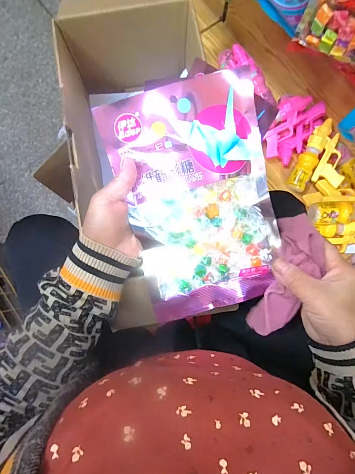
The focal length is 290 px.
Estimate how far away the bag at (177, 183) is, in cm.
31.6
